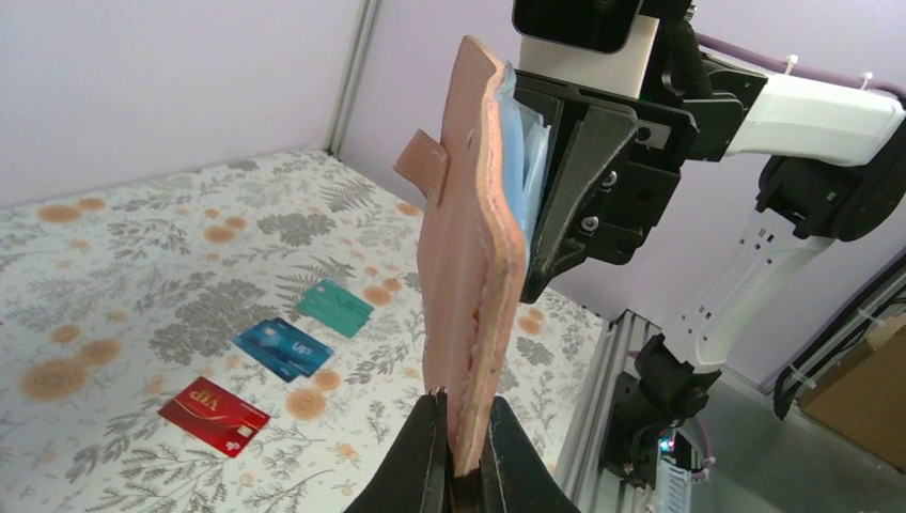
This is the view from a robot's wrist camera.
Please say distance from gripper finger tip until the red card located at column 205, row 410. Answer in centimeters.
43.3 centimeters
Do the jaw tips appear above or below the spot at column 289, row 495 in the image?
above
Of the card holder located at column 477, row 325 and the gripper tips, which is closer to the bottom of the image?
the gripper tips
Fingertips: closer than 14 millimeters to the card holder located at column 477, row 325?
no
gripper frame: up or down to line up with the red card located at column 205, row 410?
down
